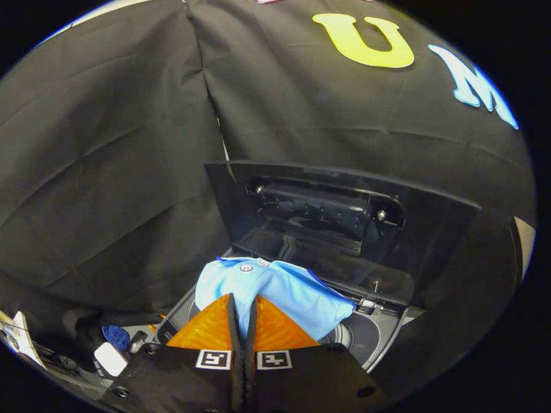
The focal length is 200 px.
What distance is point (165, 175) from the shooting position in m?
0.65

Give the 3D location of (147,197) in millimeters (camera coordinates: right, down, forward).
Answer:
(-463, -46, 627)

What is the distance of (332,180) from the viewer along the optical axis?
0.19m

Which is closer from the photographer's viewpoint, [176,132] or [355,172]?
[355,172]

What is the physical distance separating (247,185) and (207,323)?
0.20 metres

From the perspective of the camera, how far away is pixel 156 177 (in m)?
0.63

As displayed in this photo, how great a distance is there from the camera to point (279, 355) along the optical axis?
60mm

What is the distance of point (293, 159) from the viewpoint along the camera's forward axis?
74.7 centimetres

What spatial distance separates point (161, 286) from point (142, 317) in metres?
0.31

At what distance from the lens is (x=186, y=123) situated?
0.64 metres

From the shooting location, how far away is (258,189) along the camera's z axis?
246mm

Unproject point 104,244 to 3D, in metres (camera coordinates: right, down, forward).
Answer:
(-0.630, 0.155, 0.535)

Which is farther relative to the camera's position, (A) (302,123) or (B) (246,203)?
(A) (302,123)

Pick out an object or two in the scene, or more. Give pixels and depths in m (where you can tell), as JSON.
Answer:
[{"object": "lid", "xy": [339, 216], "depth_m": 0.203}, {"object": "washing machine", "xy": [370, 339], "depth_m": 0.233}, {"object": "light blue shirt", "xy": [277, 286]}]

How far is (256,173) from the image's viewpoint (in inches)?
9.26

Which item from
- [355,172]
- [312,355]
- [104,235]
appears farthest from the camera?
[104,235]

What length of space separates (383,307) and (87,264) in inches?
36.60

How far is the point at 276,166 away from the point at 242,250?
0.23 m
